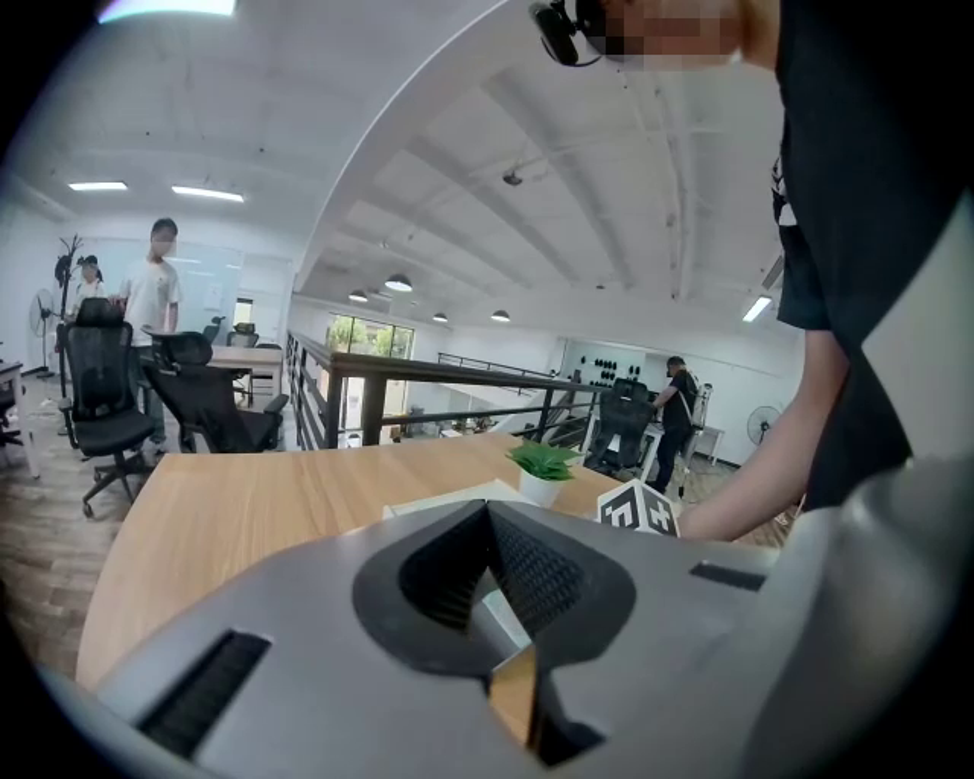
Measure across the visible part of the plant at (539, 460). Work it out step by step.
Actual size ~ 13.9 cm
Opposite edges: (509, 454), (567, 467)
Apparent size = sqrt((567 - 509)**2 + (467 - 454)**2) = 59 px
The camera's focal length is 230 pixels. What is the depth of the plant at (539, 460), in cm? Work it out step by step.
Distance from the camera = focal length * actual size / apparent size = 230 * 13.9 / 59 = 54.2 cm
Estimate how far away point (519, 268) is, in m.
5.963
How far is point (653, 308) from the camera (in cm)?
503.2
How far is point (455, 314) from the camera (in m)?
7.075
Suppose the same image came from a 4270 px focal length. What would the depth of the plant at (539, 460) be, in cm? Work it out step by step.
Distance from the camera = focal length * actual size / apparent size = 4270 * 13.9 / 59 = 1006.0 cm
